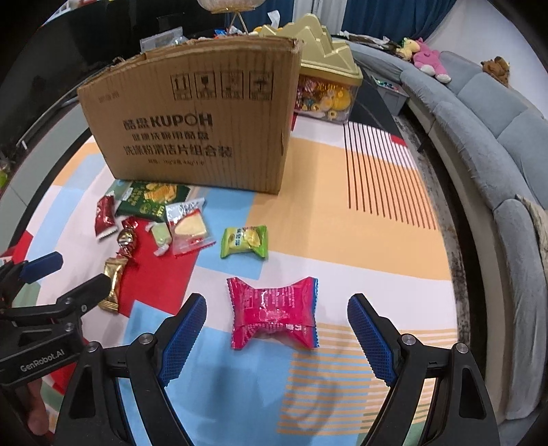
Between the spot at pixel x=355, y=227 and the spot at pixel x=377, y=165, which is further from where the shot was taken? It's the spot at pixel x=377, y=165.
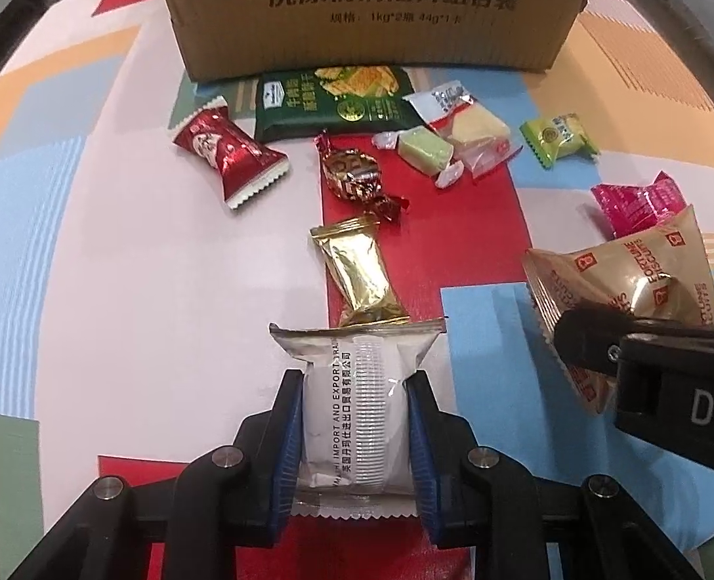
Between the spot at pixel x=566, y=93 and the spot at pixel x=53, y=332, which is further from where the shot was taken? It's the spot at pixel x=566, y=93.
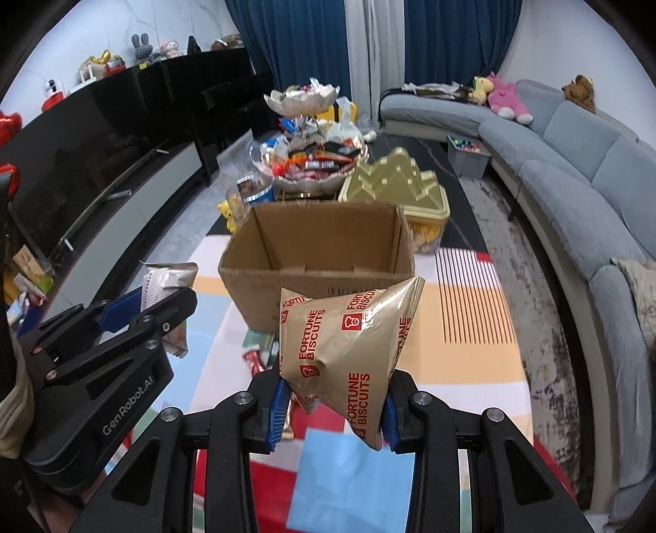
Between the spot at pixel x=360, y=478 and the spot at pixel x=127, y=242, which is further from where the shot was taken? It's the spot at pixel x=127, y=242.
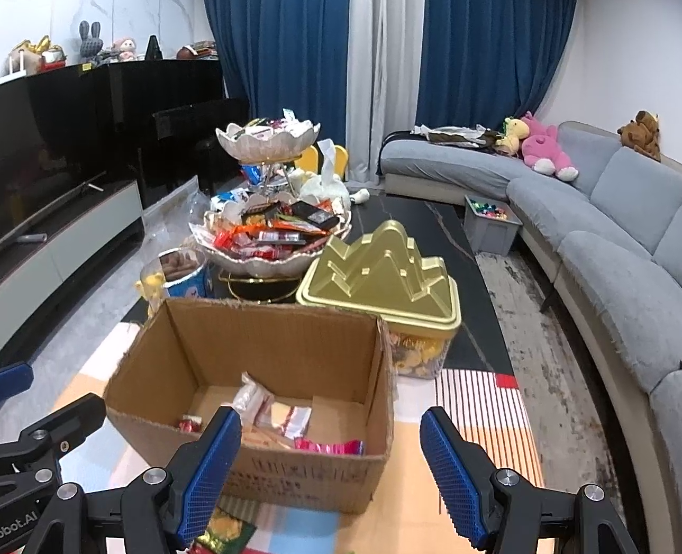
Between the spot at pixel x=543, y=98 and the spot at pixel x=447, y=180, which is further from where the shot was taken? It's the spot at pixel x=543, y=98.
